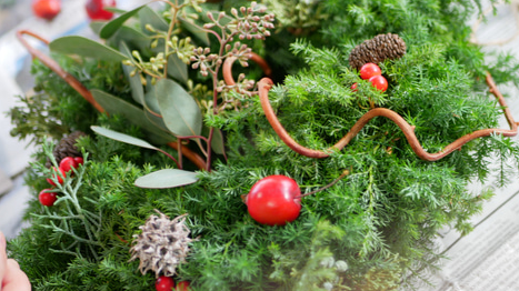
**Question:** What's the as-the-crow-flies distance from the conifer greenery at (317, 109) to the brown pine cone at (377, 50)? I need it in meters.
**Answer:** 0.048

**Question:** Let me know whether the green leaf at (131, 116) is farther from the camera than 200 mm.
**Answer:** yes

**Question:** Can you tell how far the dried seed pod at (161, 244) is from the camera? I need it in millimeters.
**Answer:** 251

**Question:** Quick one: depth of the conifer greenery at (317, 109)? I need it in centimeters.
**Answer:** 27.8

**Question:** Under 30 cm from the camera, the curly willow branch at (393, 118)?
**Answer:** yes

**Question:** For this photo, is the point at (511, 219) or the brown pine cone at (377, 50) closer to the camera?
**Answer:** brown pine cone at (377, 50)

